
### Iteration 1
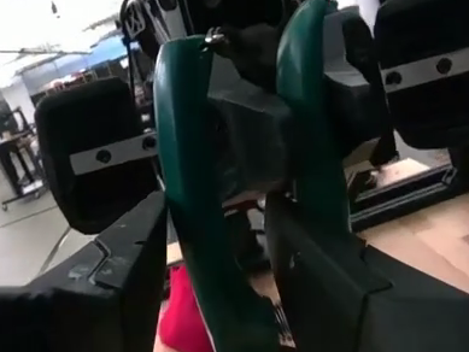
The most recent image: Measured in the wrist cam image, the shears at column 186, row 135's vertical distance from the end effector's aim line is 26 millimetres up.

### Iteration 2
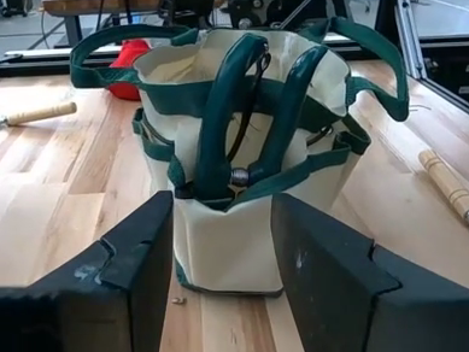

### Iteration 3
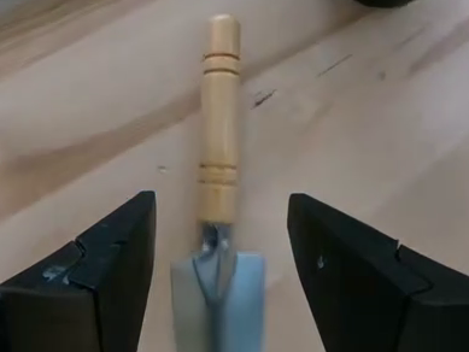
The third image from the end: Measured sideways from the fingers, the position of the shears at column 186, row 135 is 11 millimetres to the left.
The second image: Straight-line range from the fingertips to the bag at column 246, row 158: 108 millimetres.
